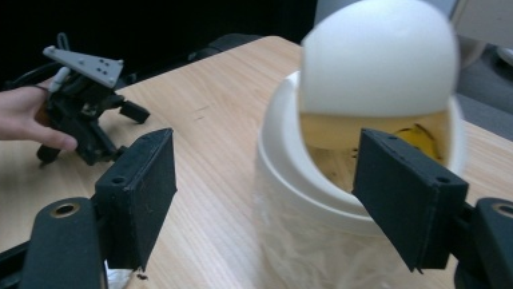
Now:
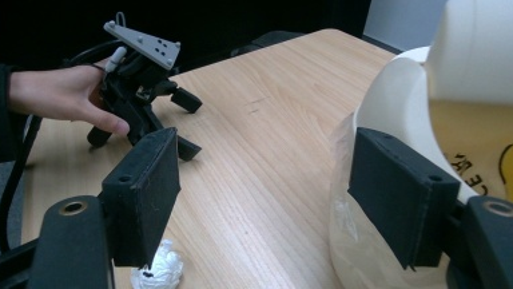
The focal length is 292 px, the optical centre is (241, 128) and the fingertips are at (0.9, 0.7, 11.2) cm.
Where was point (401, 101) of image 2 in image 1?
[281, 114]
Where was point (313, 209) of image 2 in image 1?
[249, 203]
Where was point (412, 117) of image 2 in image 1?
[287, 127]
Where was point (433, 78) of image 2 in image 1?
[302, 96]
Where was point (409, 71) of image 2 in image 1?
[288, 91]
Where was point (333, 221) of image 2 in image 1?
[254, 212]
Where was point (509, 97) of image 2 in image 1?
[348, 110]
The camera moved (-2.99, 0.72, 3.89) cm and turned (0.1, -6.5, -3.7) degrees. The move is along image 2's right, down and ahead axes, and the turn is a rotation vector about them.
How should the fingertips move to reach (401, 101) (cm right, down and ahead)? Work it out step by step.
In image 1: (281, 114)
Lens distortion: small
With the camera's turn undone = (281, 114) rotated by (-0.1, 6.5, 3.7) degrees = (316, 118)
Shift in x = 316 − 401 = -85 px
Pixels from centre = 316 − 241 = 75 px
Depth = (focal length × move right − pixels from centre × move ahead) / shift = (292 × (-2.99) − 75 × 3.89) / (-85) = (-873.08 − 291.75) / (-85) = -1164.83 / (-85) = 13.7 cm
Right of the camera = (x − centre x) × depth / focal length = (401 − 241) × 13.7 / 292 = 7.5 cm
Down from the camera = (y − centre y) × depth / focal length = (101 − 128) × 13.7 / 292 = -1.3 cm
From the fingertips = (right, down, depth) − fingertips = (7.5, -1.3, 13.7) − (0.9, 0.7, 11.2) = (6.6, -2.0, 2.5) cm
Between the fingers? no
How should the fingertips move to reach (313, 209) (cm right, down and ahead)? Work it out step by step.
In image 1: (249, 203)
Lens distortion: small
With the camera's turn undone = (249, 203) rotated by (-0.1, 6.5, 3.7) degrees = (277, 206)
Shift in x = 277 − 313 = -36 px
Pixels from centre = 277 − 241 = 36 px
Depth = (focal length × move right − pixels from centre × move ahead) / shift = (292 × (-2.99) − 36 × 3.89) / (-36) = (-873.08 − 140.04) / (-36) = -1013.12 / (-36) = 28.1 cm
Right of the camera = (x − centre x) × depth / focal length = (313 − 241) × 28.1 / 292 = 6.9 cm
Down from the camera = (y − centre y) × depth / focal length = (209 − 128) × 28.1 / 292 = 7.8 cm
From the fingertips = (right, down, depth) − fingertips = (6.9, 7.8, 28.1) − (0.9, 0.7, 11.2) = (6.0, 7.1, 16.9) cm
Between the fingers? no
